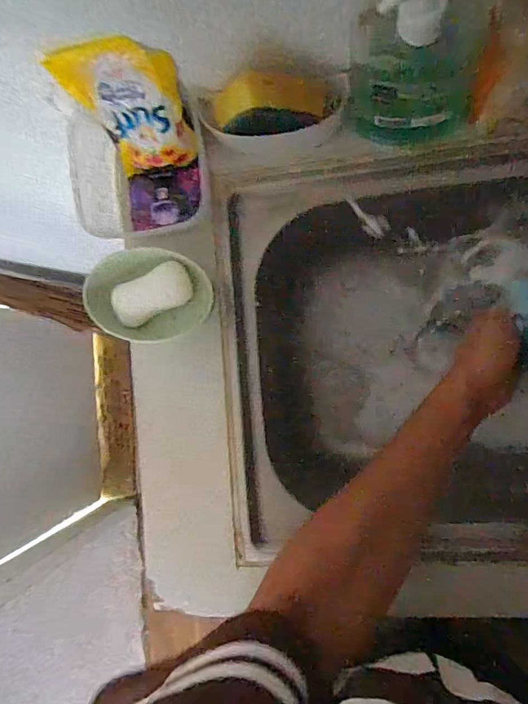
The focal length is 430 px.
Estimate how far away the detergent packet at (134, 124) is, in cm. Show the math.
Edges: (93, 39), (191, 220)
Actual size ≈ 18.9 cm
Size in the image = sqrt((191 - 93)^2 + (220 - 39)^2) = 206 px
Distance from the camera = focal length * actual size / size in the image = 430 * 18.9 / 206 = 39.5 cm
